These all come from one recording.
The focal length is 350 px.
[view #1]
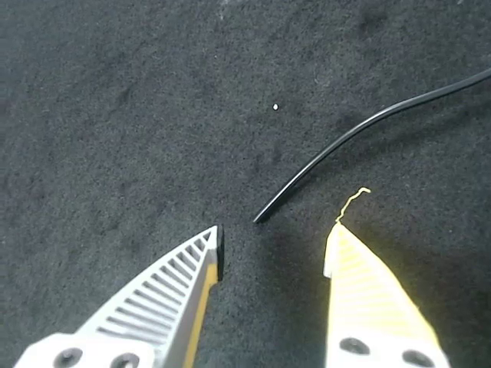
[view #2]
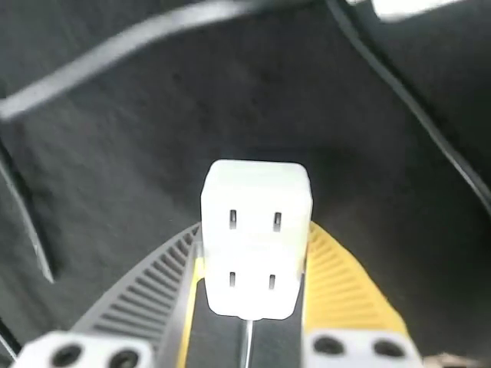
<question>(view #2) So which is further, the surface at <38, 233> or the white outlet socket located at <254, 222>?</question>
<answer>Farther: the surface at <38, 233></answer>
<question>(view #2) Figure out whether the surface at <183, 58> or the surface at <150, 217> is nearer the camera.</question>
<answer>It's the surface at <183, 58>.</answer>
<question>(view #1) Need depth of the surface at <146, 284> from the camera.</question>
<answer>Roughly 93 mm from the viewpoint.</answer>
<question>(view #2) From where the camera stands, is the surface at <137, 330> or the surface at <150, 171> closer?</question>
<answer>The surface at <137, 330> is closer to the camera.</answer>
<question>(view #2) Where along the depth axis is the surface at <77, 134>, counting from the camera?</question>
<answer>I'd estimate 126 mm.</answer>
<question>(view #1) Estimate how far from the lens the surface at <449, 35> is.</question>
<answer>136 mm.</answer>
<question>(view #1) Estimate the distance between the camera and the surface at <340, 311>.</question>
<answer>Depth: 88 mm.</answer>
